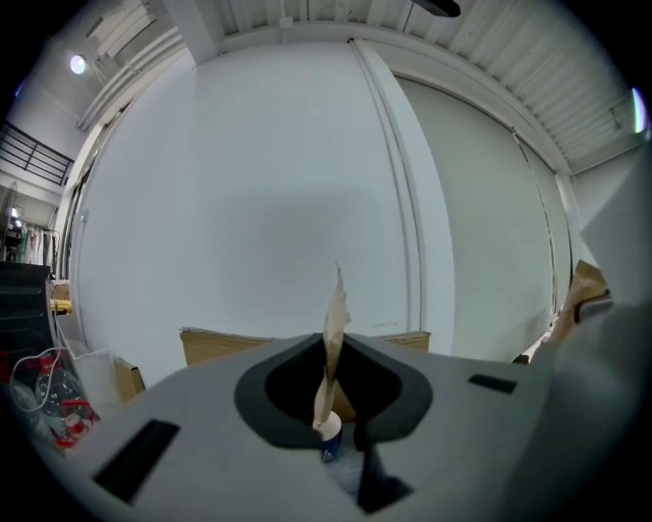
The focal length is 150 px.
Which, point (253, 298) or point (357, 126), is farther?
point (357, 126)

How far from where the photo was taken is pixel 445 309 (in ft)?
1.02

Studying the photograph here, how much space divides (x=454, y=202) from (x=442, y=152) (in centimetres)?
29.0

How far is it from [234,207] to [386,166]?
424 millimetres

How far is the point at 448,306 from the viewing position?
31.2 centimetres

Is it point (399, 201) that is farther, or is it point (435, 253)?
point (399, 201)

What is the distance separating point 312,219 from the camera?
1.158 feet

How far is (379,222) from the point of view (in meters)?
0.36

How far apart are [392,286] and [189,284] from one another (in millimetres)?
520

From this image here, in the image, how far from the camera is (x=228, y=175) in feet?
1.16

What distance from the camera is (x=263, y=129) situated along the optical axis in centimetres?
37.0

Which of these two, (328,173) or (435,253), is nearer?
(435,253)

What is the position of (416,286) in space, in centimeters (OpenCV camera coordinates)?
(21.1, 6.2, 33.1)

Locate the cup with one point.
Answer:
(326, 437)

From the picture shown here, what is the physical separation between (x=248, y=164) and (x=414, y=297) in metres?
0.56

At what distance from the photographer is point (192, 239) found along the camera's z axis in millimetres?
337

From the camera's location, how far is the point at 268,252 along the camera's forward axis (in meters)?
0.34

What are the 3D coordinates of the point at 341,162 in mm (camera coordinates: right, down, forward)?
(39, -264, 370)
